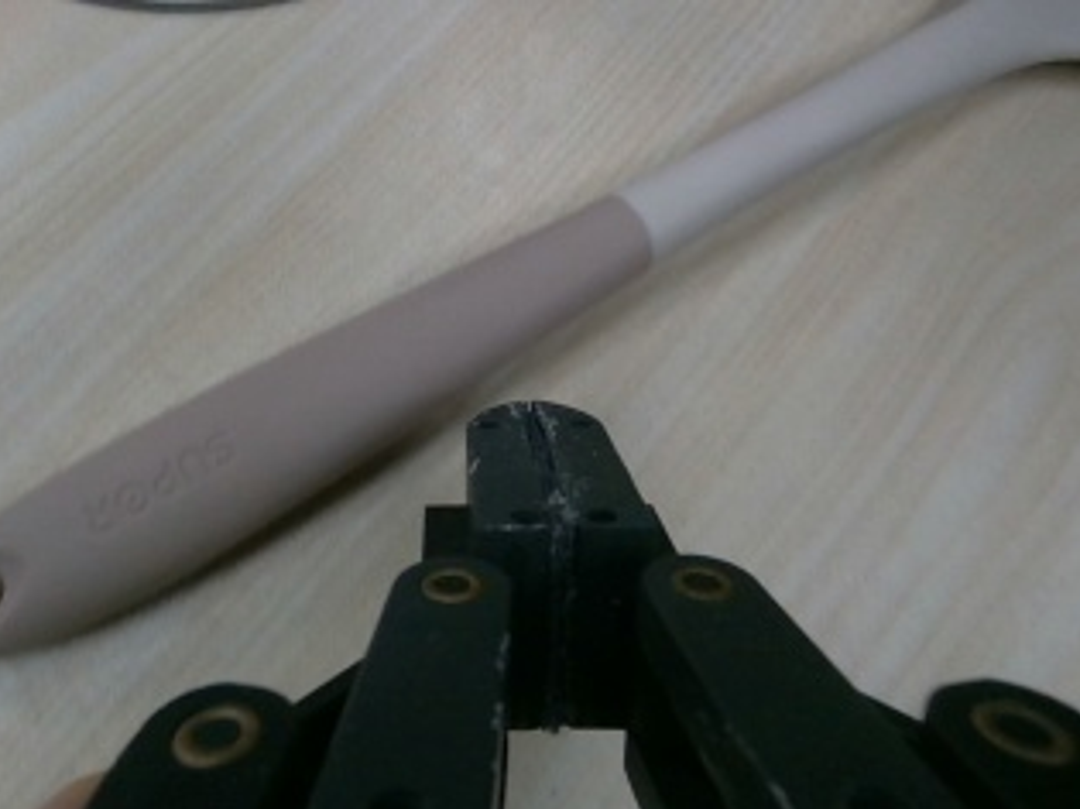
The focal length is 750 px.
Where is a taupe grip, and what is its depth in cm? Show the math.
Pixel: (125, 522)
Edges: (241, 376), (308, 491)
Apparent span = √((308 − 241)² + (491 − 376)²) = 133 px
Physical span ≈ 2.1 cm
Depth = focal length × physical span / apparent span = 750 × 2.1 / 133 = 11.8 cm
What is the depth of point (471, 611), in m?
0.07
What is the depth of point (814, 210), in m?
0.14
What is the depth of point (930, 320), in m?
0.14
